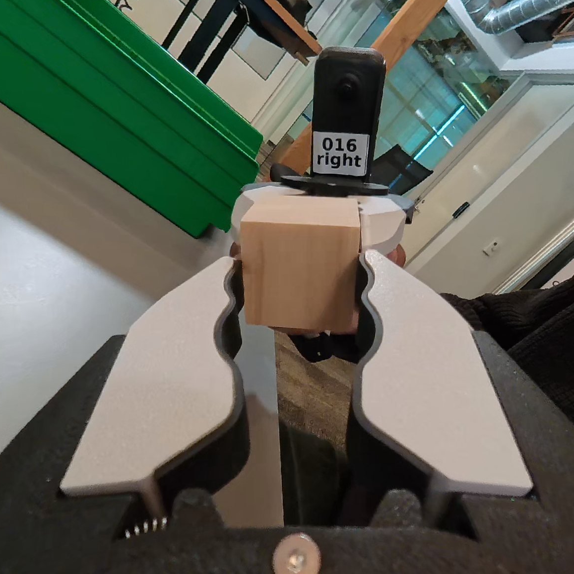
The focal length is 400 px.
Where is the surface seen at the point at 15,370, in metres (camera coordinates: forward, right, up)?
(0.185, -0.120, -0.038)

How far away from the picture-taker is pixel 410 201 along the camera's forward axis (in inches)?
8.88

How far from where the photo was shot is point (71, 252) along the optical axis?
271mm

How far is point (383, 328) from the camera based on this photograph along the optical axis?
92 mm

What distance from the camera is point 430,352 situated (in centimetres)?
8.4

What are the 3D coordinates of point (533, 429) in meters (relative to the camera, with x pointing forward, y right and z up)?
(0.068, 0.044, -0.025)

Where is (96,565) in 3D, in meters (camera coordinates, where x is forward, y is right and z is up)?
(0.050, -0.023, -0.035)

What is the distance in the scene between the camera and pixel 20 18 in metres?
0.318

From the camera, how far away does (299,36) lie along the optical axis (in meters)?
1.531

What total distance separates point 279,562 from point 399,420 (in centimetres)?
3.1

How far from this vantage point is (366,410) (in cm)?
7.3

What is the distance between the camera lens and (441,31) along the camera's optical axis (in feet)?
16.108

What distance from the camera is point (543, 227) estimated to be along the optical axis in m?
2.972
